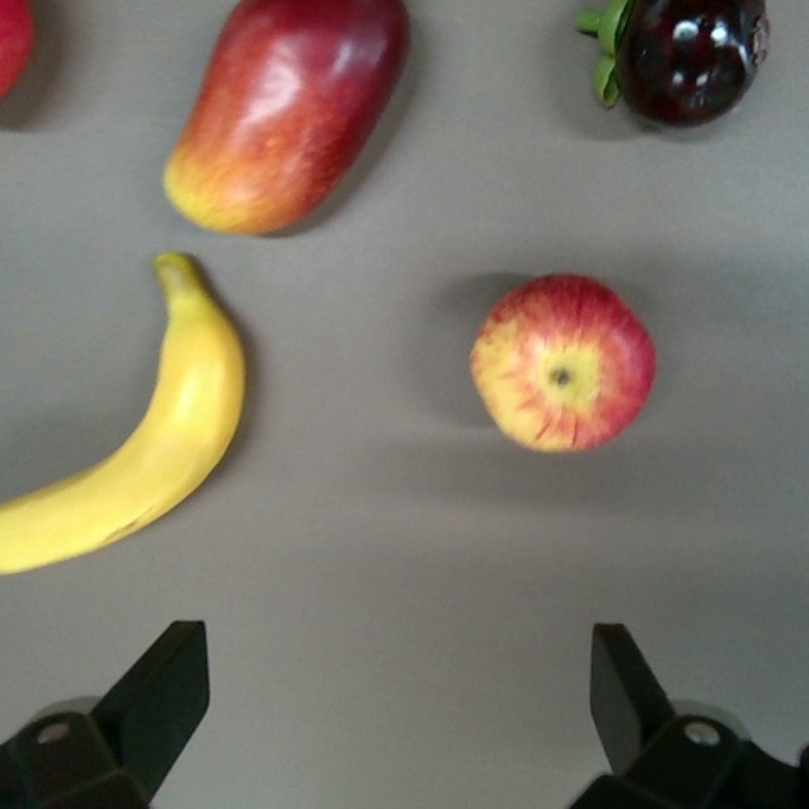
Could you estimate how far the banana at 107,501 is from the camera? Tell me briefly.
Answer: Estimated at 30.3 centimeters.
Quick one: lateral offset from the jaws to the apple at 563,358? Answer in a sentence.
Answer: It comes to 5.9 centimeters right.
which way to nudge the arm for the banana at 107,501, left or right
Tell me briefly.
Answer: Left for the banana at 107,501.
fingertips to the apple at 563,358, forward component along the approach axis only? Tell me briefly.
Answer: Looks like 10.0 centimeters.
Up or down from the gripper's aim in the wrist cam: how far to the banana at 107,501? Tell me briefly.
Answer: About 0.8 centimeters up.
In the robot's wrist image, does the tool tip move up or down to aim at the apple at 563,358? Tell me briefly.
Answer: Looks like up.
